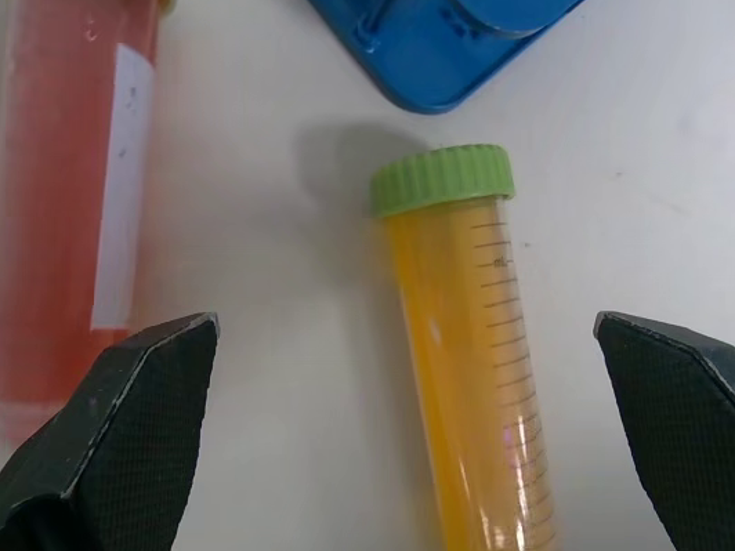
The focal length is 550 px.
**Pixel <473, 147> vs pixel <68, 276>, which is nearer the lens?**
Pixel <68, 276>

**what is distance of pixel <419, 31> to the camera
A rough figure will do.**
6 inches

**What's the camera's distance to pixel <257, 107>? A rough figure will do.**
6 inches

